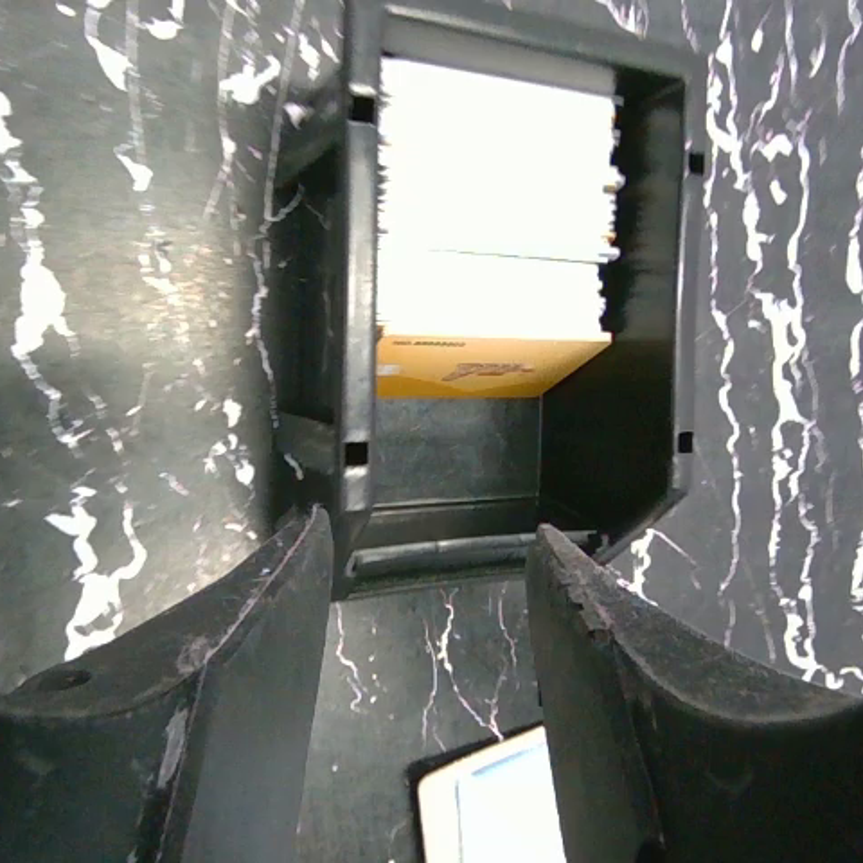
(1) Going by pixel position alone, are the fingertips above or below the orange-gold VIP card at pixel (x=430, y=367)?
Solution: Below.
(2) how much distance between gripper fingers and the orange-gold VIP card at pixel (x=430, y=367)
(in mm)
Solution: 125 mm.
